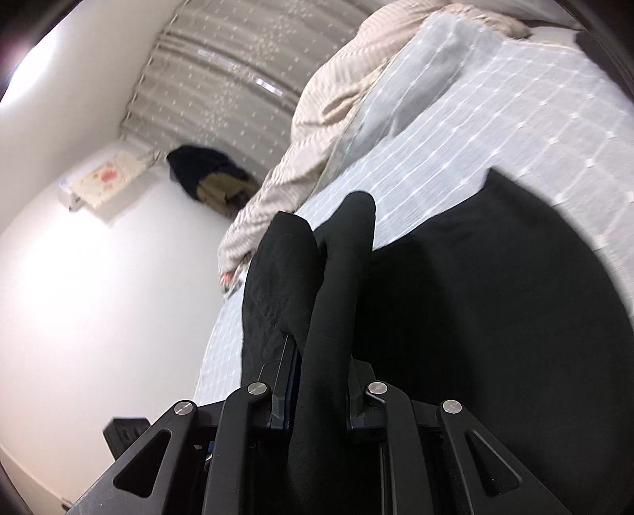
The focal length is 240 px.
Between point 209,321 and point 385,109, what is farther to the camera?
point 209,321

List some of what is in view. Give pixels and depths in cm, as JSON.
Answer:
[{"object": "striped blanket", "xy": [337, 106], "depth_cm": 62.4}]

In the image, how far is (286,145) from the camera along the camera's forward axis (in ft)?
6.576

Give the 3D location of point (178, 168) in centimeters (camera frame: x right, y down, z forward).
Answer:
(-137.0, -107.7, 194.1)

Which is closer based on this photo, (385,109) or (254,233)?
(385,109)

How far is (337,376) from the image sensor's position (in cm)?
8.1

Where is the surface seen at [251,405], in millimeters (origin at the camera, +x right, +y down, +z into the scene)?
(-21, 40, 68)

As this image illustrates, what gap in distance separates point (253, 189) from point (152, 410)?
200.6 centimetres

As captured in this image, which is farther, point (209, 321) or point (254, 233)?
point (209, 321)

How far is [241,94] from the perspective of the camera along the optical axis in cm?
163.1

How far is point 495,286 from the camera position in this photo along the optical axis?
167 millimetres

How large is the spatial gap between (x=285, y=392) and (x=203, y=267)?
199.1 cm

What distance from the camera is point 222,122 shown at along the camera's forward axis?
1818 millimetres

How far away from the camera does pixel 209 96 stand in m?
1.611

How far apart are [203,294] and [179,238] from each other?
21.76 inches

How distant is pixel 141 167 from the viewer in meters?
1.690

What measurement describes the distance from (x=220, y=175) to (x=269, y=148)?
51.9 centimetres

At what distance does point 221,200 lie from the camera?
2.033 m
